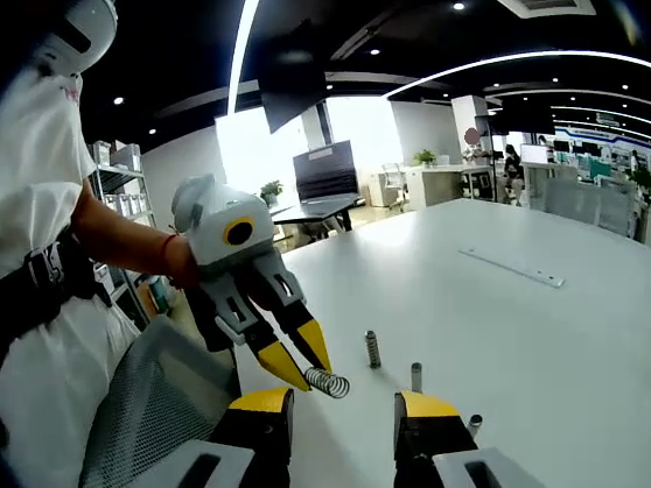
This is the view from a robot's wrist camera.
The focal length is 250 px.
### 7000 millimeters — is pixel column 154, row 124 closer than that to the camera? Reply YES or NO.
YES

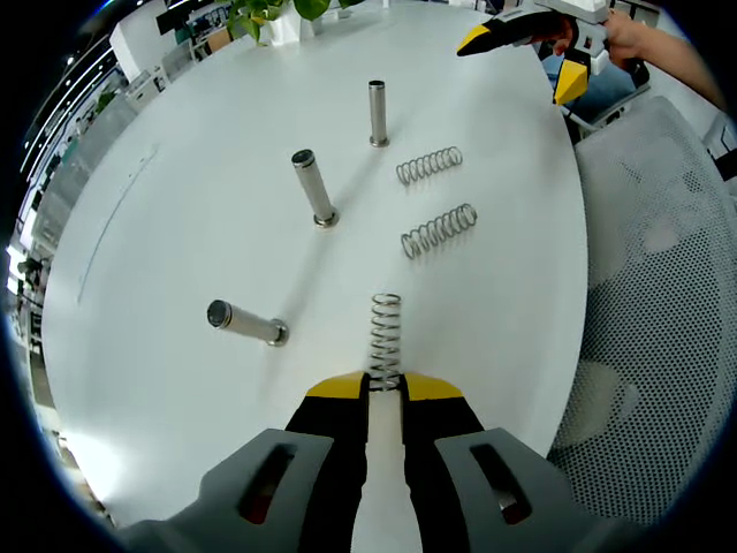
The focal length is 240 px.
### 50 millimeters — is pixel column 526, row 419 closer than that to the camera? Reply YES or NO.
NO

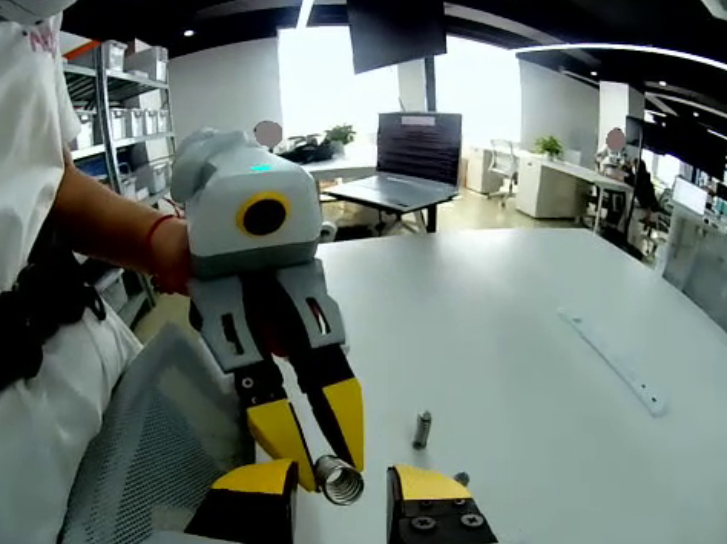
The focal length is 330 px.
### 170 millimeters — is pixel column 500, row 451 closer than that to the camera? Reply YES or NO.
NO

